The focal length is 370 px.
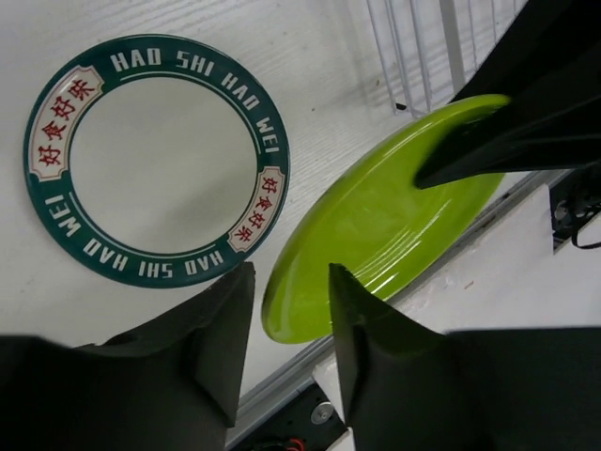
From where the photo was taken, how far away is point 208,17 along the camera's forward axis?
0.256 meters

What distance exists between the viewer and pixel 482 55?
37.8cm

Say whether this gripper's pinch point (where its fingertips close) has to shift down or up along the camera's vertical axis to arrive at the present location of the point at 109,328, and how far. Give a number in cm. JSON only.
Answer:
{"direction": "down", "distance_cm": 6.1}

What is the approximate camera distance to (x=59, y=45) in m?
0.224

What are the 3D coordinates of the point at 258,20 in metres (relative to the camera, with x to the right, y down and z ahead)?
(-0.033, -0.157, 0.272)

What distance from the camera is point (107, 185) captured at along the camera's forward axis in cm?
25.2

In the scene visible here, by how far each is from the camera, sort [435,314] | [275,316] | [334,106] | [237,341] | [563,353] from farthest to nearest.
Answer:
1. [435,314]
2. [334,106]
3. [275,316]
4. [237,341]
5. [563,353]

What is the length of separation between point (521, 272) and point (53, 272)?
0.573m

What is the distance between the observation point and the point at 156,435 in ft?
0.205

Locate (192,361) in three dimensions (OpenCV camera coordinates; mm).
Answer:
(-22, 26, 73)

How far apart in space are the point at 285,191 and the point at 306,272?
0.147 m

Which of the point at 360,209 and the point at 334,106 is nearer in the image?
the point at 360,209

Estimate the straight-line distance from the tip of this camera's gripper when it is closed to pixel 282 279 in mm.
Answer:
14

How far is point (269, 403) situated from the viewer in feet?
1.272

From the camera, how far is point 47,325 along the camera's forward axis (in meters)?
0.269

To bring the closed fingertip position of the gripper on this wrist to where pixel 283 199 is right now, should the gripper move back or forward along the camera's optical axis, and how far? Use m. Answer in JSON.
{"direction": "forward", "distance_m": 0.153}

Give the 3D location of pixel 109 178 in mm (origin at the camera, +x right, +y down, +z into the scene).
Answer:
(-133, -36, 251)

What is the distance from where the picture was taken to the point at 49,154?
227 millimetres

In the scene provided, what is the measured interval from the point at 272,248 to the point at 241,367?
213 mm

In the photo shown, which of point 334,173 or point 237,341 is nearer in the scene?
point 237,341

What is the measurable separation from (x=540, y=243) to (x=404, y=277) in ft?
1.411

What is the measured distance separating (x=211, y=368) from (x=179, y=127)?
215mm

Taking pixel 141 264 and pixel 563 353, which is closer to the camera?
pixel 563 353

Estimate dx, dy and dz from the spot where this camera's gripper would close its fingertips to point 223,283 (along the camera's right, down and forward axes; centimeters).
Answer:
(-2.0, 0.1, -3.1)

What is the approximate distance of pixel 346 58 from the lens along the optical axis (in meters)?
0.313

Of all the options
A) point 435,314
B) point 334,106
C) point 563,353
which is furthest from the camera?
point 435,314

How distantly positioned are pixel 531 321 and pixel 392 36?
1.682ft
